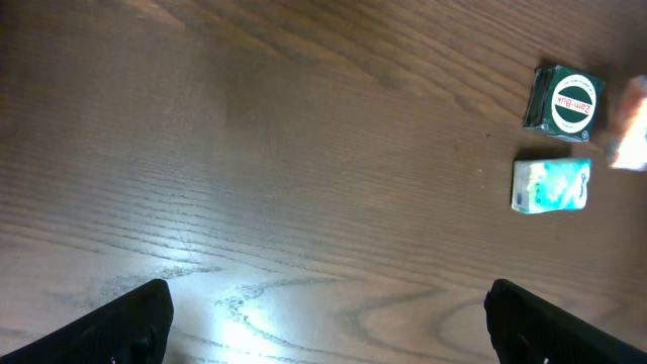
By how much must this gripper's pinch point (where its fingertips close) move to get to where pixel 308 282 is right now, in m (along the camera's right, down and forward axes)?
(-0.014, 0.058, 0.206)

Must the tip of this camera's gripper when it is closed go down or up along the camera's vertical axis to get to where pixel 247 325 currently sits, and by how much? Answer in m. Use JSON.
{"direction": "down", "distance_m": 0.093}

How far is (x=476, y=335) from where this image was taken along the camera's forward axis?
1.192 ft

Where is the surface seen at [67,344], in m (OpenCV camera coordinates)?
(-0.050, 0.031, 0.063)

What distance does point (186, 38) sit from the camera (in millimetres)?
246

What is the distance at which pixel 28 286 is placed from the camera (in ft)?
0.792

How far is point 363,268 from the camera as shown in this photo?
12.36 inches

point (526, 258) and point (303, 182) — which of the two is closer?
point (303, 182)

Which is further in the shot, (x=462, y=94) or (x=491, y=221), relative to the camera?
(x=491, y=221)

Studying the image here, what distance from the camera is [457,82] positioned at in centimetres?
31.2

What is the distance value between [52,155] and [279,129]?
0.543 ft

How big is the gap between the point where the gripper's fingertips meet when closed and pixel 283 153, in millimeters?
195

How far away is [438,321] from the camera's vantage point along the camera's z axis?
0.346 metres

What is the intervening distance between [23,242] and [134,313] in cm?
23.2

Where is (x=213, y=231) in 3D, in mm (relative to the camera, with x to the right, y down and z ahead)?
(-93, 40, 272)

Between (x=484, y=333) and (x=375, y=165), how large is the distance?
0.779 feet

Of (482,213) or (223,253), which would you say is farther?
(482,213)

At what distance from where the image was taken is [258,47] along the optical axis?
26.1 cm

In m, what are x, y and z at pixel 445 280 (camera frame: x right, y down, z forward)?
(0.125, 0.102, 0.341)

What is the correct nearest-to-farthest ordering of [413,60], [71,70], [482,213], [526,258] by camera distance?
[71,70] < [413,60] < [482,213] < [526,258]

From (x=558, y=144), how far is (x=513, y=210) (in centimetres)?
9.0

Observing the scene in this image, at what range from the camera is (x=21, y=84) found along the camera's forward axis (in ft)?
0.733

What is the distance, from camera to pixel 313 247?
11.71 inches

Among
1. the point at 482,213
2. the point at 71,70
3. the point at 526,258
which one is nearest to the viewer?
the point at 71,70

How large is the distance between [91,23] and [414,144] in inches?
10.74

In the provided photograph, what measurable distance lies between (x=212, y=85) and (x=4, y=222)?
0.177 metres

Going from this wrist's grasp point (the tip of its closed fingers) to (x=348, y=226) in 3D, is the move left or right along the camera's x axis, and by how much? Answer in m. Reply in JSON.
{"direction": "right", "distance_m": 0.022}
